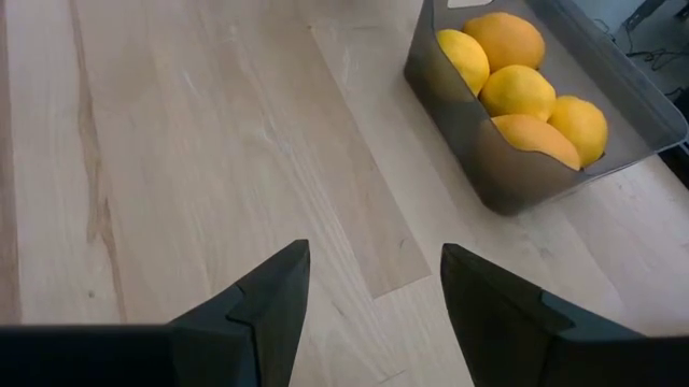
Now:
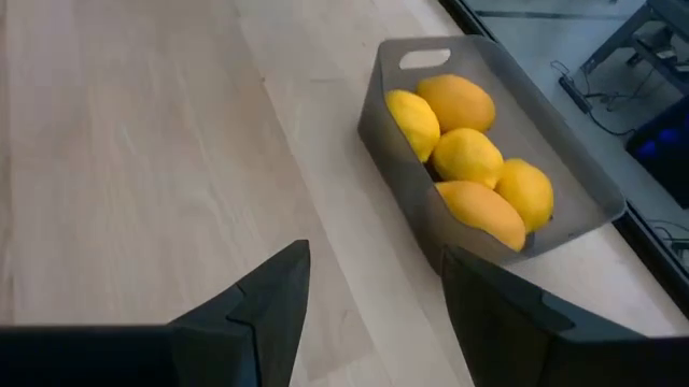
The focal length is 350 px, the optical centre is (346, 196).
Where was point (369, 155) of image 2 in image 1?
[416, 98]
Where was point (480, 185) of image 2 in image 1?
[533, 117]
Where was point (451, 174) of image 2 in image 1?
[502, 110]
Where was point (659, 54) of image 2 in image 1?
out of view
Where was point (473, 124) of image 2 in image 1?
[523, 60]
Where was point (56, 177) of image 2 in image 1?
[132, 118]
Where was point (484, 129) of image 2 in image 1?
[535, 65]
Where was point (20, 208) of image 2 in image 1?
[106, 144]
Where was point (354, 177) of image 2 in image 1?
[403, 119]
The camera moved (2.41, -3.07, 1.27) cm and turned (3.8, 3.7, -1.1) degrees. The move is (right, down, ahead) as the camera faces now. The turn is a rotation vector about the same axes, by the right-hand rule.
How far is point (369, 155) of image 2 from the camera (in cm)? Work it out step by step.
Same point in image 1: (416, 98)
Lens distortion: small
Without the rotation = (416, 98) rotated by (-3.8, -3.7, 1.1) degrees = (393, 125)
Parallax in y = 125 − 155 = -30 px
Pixels from centre = 125 − 196 = -71 px
Depth = (focal length × move down − pixels from centre × move ahead) / parallax = (350 × (-3.07) − (-71) × 1.27) / (-30) = (-1074.5 − (-90.17)) / (-30) = -984.33 / (-30) = 32.8 cm
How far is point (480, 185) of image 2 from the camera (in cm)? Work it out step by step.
Same point in image 1: (533, 117)
Lens distortion: small
Without the rotation = (533, 117) rotated by (-3.8, -3.7, 1.1) degrees = (504, 146)
Parallax in y = 146 − 185 = -39 px
Pixels from centre = 146 − 196 = -50 px
Depth = (focal length × move down − pixels from centre × move ahead) / parallax = (350 × (-3.07) − (-50) × 1.27) / (-39) = (-1074.5 − (-63.5)) / (-39) = -1011 / (-39) = 25.9 cm
